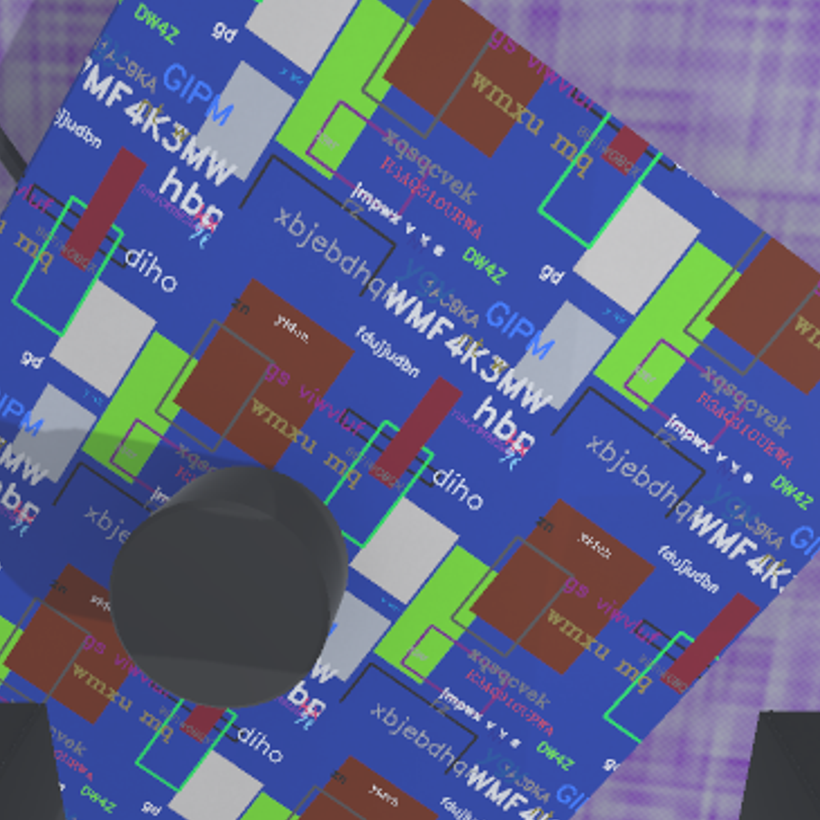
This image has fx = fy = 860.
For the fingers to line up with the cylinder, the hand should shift 2.7cm to the left.
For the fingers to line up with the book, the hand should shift 0.5cm to the left.
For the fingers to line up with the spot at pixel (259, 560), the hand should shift 2.2cm to the left.
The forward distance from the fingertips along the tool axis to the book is 5.7cm.
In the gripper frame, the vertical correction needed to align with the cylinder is 0.7cm up.
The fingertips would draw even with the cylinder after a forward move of 3.4cm.
